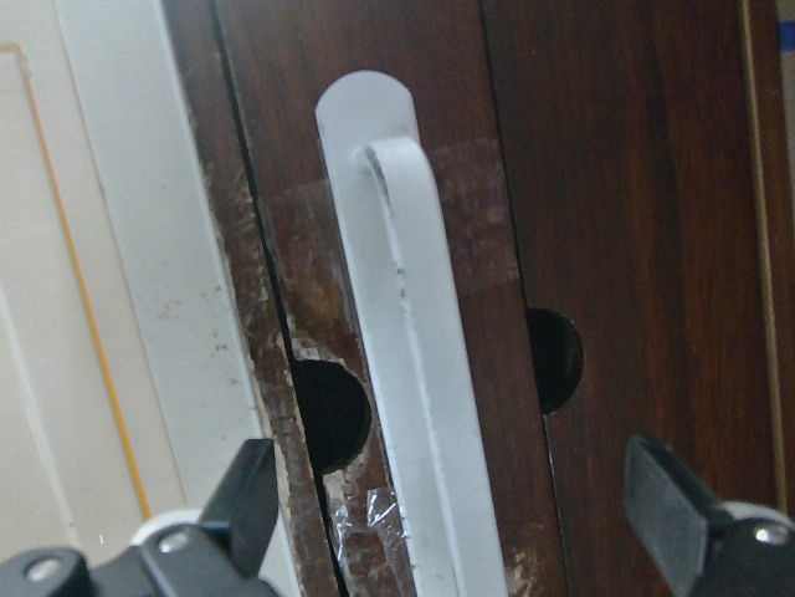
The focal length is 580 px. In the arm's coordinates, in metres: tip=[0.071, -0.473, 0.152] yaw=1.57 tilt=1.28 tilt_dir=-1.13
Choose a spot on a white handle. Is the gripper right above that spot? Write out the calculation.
White handle: at (381, 180)
Where the gripper would land: (449, 437)
Offset right in the picture ≈ -0.035 m
Offset up in the picture ≈ 0.062 m
Picture right, in the arm's axes = (cos(yaw), sin(yaw)) = (cos(1.57), sin(1.57)) = (0.001, 1.000)
Picture up, in the arm's axes = (-sin(yaw), cos(yaw)) = (-1.000, 0.001)
Move = offset right × picture right + offset up × picture up = -0.035 × (0.001, 1.000) + 0.062 × (-1.000, 0.001) = (-0.062, -0.035) m
Target = tip + move = (0.071, -0.473) + (-0.062, -0.035) = (0.009, -0.508) m
Length of the move = √((-0.062)² + (-0.035)²) = 0.071 m
Lined up (within 0.02 m)? 0.071 ≥ 0.02, so no
